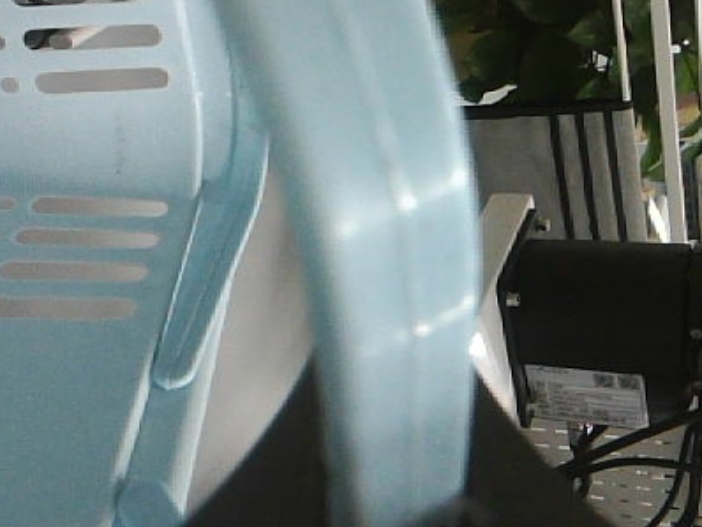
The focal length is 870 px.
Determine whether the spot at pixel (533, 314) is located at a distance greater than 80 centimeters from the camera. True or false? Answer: false
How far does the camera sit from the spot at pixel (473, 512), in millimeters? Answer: 74 millimeters
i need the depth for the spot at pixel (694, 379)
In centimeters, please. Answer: 42.8 centimeters
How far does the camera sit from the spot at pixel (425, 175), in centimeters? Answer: 6.4 centimeters
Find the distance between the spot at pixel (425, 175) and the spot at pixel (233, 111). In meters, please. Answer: 0.257 meters
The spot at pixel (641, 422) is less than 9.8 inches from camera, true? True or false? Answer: false
